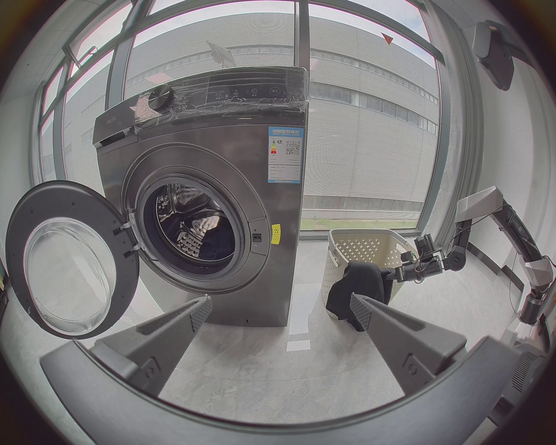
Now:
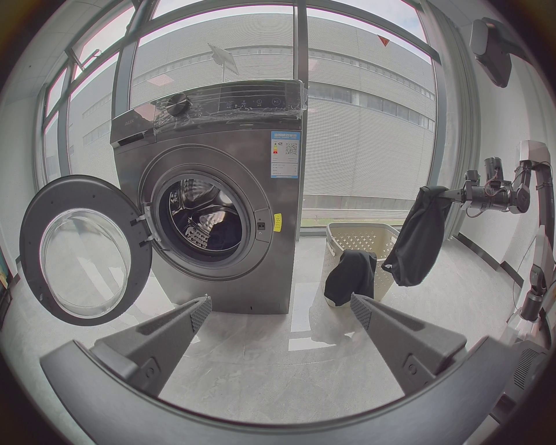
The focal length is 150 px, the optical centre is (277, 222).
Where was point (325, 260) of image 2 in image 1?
[326, 269]
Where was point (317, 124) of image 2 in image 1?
[315, 125]
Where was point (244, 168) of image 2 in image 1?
[236, 170]
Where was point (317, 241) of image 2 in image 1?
[316, 246]
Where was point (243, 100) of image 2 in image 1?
[235, 89]
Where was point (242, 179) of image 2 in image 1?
[235, 183]
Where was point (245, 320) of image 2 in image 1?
[241, 332]
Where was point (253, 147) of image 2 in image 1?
[247, 146]
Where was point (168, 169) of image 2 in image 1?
[152, 172]
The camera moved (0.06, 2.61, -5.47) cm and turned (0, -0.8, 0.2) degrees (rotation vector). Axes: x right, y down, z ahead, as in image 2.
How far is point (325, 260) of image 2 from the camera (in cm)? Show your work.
Same point in image 1: (326, 269)
Lens distortion: small
With the camera's turn undone = (326, 269) rotated by (0, 0.8, -0.2) degrees = (328, 269)
Parallax in y = 269 - 260 = 9 px, too small to triangulate
Estimated depth: about 71.3 cm
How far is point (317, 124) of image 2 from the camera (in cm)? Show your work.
Same point in image 1: (315, 125)
Lens distortion: too large to triangulate
Estimated depth: about 95.3 cm
